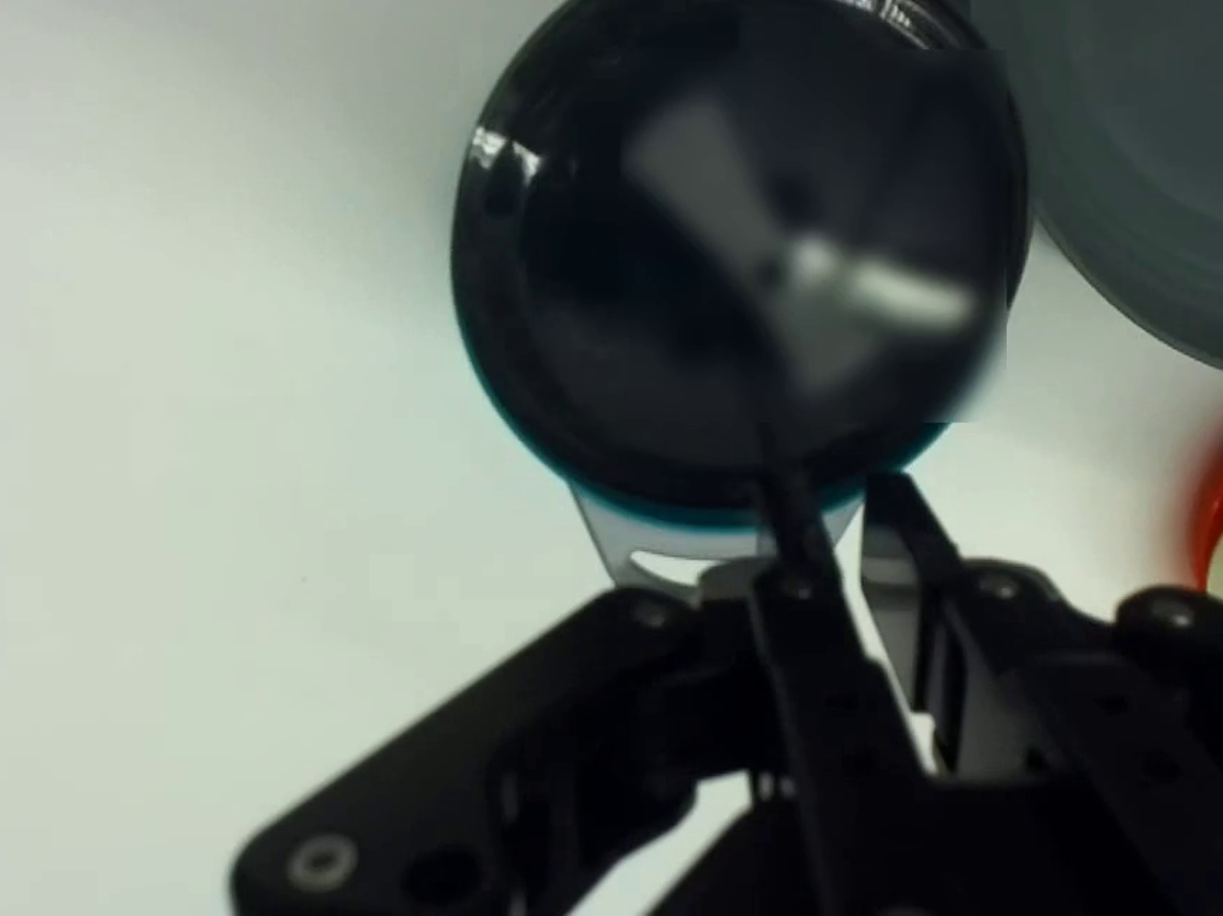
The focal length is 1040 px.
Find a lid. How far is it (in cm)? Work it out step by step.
Location: (611, 310)
Opposite edges: (538, 456), (942, 2)
Size in the image = √((942 - 538)² + (456 - 2)²) = 608 px
Physical size ≈ 10.8 cm
Distance from the camera = focal length · physical size / size in the image = 1040 · 10.8 / 608 = 18.5 cm
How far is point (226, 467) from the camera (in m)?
0.29
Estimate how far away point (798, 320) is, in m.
0.19
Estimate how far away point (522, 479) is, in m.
0.30
